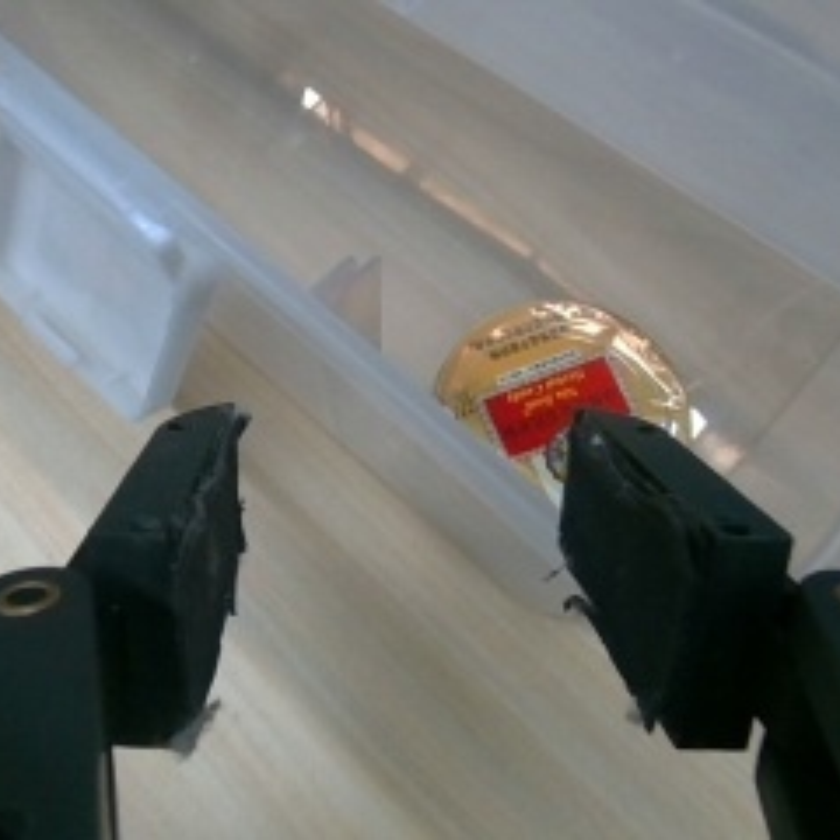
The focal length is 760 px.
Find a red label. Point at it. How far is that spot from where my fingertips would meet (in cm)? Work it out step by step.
Where the fingertips would meet: at (398, 463), depth ≈ 11.2 cm
Red label: at (526, 411), depth ≈ 20.7 cm
Forward = object depth - fingertip depth = 20.7 - 11.2 = 9.5 cm
Right of the fingertips ≈ 4.2 cm
Down from the fingertips ≈ -0.9 cm
Distance = √(forward² + right² + down²) = √(9.5² + 4.2² + (-0.9)²) = 10.4 cm
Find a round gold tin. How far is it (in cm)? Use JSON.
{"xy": [554, 358], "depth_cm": 21.1}
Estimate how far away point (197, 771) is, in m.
0.21
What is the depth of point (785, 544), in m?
0.07
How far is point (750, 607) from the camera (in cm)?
7.2
